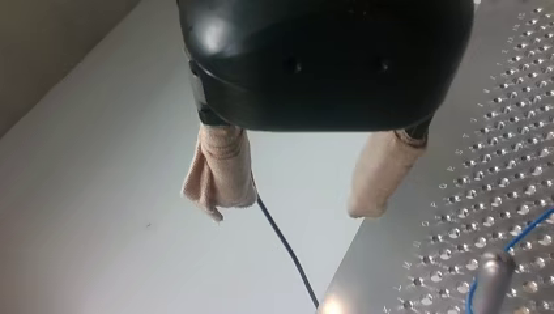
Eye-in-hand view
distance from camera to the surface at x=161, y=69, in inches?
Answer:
74.3 inches
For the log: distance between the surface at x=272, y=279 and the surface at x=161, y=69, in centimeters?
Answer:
122.8 centimeters
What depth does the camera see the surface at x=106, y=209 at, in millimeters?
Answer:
1440 millimeters
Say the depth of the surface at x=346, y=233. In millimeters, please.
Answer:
1163 millimeters
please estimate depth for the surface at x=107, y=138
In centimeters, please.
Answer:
169.4 centimeters
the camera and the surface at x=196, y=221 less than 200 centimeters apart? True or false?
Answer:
True
